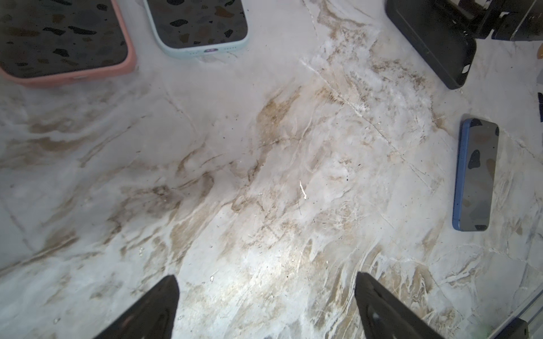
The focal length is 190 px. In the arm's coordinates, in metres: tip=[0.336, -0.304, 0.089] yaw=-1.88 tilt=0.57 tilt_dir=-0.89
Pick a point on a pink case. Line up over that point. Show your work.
Pink case: pixel (53, 80)
Going straight down, the gripper lands at: (236, 239)
Offset right in the image ≈ -0.117 m
Offset up in the image ≈ 0.111 m
Image right, in the arm's axes = (cos(yaw), sin(yaw)) = (cos(-1.88), sin(-1.88)) = (-0.304, -0.953)
Image up, in the arm's axes = (-sin(yaw), cos(yaw)) = (0.953, -0.304)
Move = offset right × image right + offset up × image up = -0.117 × (-0.304, -0.953) + 0.111 × (0.953, -0.304) = (0.141, 0.078) m
New position = tip + move = (0.336, -0.304) + (0.141, 0.078) = (0.477, -0.226) m
Length of the move = √(0.141² + 0.078²) = 0.161 m
Lined up already (within 0.02 m)? 0.161 ≥ 0.02, so no
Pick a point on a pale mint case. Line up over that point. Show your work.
Pale mint case: pixel (202, 27)
Going straight down, the gripper lands at: (236, 239)
Offset right in the image ≈ -0.028 m
Offset up in the image ≈ 0.159 m
Image right, in the arm's axes = (cos(yaw), sin(yaw)) = (cos(-1.88), sin(-1.88)) = (-0.304, -0.953)
Image up, in the arm's axes = (-sin(yaw), cos(yaw)) = (0.953, -0.304)
Move = offset right × image right + offset up × image up = -0.028 × (-0.304, -0.953) + 0.159 × (0.953, -0.304) = (0.160, -0.022) m
New position = tip + move = (0.336, -0.304) + (0.160, -0.022) = (0.496, -0.326) m
Length of the move = √(0.160² + (-0.022)²) = 0.162 m
Lined up already (within 0.02 m)? 0.162 ≥ 0.02, so no
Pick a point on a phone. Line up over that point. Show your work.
Phone: pixel (479, 132)
Going straight down, the gripper lands at: (236, 239)
Offset right in the image ≈ 0.333 m
Offset up in the image ≈ 0.107 m
Image right, in the arm's axes = (cos(yaw), sin(yaw)) = (cos(-1.88), sin(-1.88)) = (-0.304, -0.953)
Image up, in the arm's axes = (-sin(yaw), cos(yaw)) = (0.953, -0.304)
Move = offset right × image right + offset up × image up = 0.333 × (-0.304, -0.953) + 0.107 × (0.953, -0.304) = (0.001, -0.350) m
New position = tip + move = (0.336, -0.304) + (0.001, -0.350) = (0.337, -0.654) m
Length of the move = √(0.001² + (-0.350)²) = 0.350 m
Lined up already (within 0.02 m)? 0.350 ≥ 0.02, so no
